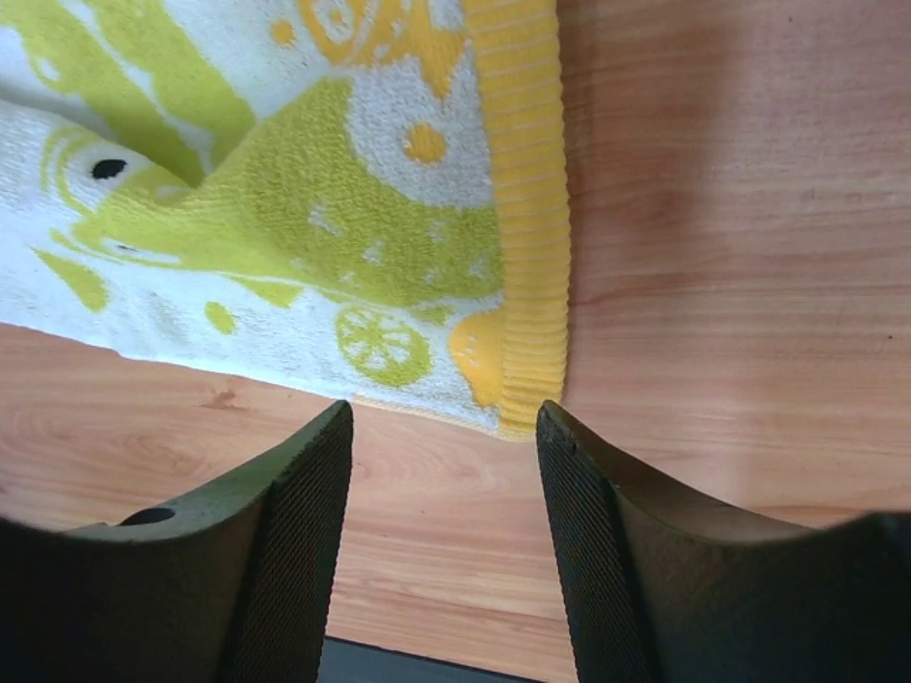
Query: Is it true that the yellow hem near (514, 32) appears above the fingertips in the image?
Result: Yes.
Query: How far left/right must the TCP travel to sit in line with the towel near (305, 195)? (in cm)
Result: Left by 3.2 cm.
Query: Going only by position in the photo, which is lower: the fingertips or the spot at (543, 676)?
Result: The spot at (543, 676).
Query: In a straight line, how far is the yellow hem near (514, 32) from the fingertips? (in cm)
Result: 9.2 cm.
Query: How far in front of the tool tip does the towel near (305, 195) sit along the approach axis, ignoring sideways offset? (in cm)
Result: 2.5 cm.
